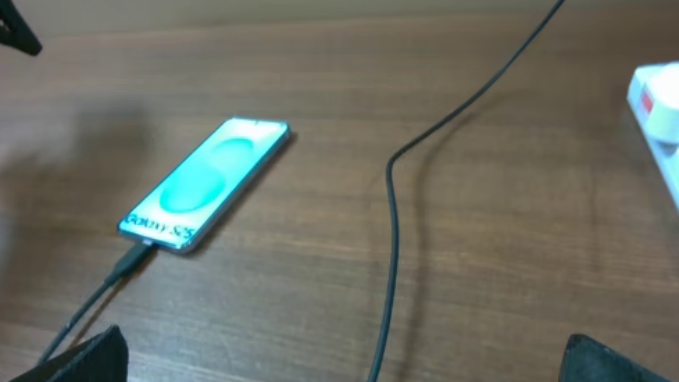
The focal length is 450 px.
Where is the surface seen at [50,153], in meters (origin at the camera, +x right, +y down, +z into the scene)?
(-0.273, -0.036, 0.427)

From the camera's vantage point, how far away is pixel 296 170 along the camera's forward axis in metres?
0.347

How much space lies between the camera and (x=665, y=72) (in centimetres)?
27.3

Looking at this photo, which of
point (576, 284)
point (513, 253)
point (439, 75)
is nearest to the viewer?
point (576, 284)

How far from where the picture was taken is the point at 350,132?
0.374 m

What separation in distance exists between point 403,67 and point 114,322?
337mm

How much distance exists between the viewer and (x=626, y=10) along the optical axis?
0.473 meters

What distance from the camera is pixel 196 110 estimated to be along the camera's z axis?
446 millimetres

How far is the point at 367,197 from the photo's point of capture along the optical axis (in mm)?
311

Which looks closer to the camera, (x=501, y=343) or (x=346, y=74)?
(x=501, y=343)

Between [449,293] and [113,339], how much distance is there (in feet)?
0.613

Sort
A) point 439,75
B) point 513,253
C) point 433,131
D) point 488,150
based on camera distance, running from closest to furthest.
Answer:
point 513,253, point 488,150, point 433,131, point 439,75

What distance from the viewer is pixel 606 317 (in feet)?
0.718

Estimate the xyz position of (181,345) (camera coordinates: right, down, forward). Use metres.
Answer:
(-0.085, 0.083, 0.244)

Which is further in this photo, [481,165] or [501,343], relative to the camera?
[481,165]

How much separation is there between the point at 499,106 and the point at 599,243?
15.7cm

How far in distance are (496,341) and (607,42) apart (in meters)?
0.352

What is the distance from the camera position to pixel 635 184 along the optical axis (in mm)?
284

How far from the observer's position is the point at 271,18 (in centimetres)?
60.5

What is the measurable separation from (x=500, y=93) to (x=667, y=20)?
0.709ft

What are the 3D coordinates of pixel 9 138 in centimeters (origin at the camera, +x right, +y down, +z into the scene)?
(-34.0, -5.4, 46.3)

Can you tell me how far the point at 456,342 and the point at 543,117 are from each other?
0.213 m

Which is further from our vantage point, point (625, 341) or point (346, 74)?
point (346, 74)
